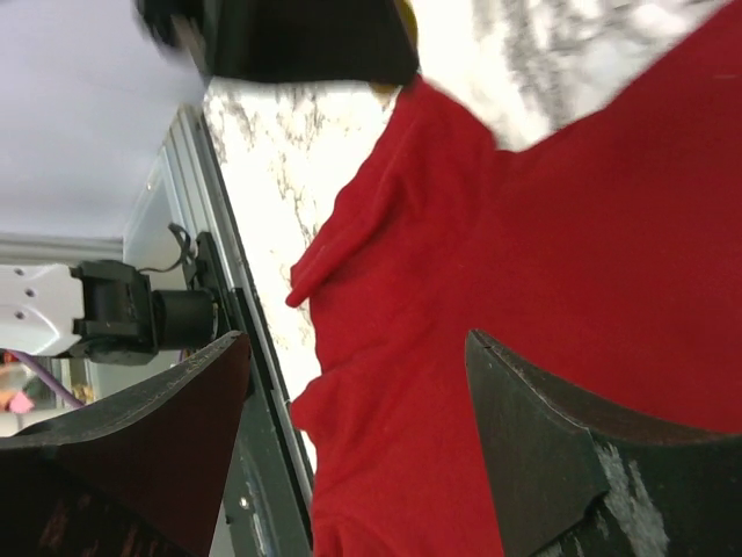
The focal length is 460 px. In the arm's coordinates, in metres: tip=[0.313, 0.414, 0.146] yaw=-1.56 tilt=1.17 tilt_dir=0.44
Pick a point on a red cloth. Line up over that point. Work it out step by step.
Red cloth: pixel (588, 246)
Going straight down, the gripper lands at: (528, 338)
Gap right in the picture ≈ 0.034 m
Gap up in the picture ≈ 0.044 m
Picture right, in the arm's axes = (cos(yaw), sin(yaw)) = (cos(-1.56), sin(-1.56)) = (0.011, -1.000)
Picture up, in the arm's axes = (-sin(yaw), cos(yaw)) = (1.000, 0.011)
Move = gap right × picture right + gap up × picture up = 0.034 × (0.011, -1.000) + 0.044 × (1.000, 0.011) = (0.044, -0.034) m
Goal = tip + move = (0.313, 0.414) + (0.044, -0.034) = (0.357, 0.380) m
Length of the move = √(0.044² + (-0.034)²) = 0.056 m
Lined up before the move (within 0.02 m)? 0.056 ≥ 0.02, so no
